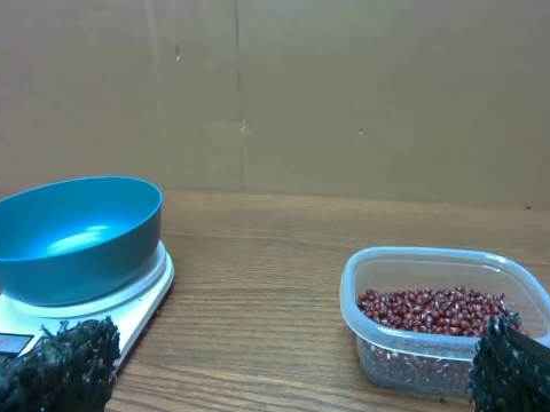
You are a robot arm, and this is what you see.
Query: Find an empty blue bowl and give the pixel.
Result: (61, 238)
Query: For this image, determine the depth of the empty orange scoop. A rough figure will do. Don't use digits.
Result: Not in frame.
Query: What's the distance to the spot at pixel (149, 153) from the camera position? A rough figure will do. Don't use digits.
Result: Twenty-six inches.
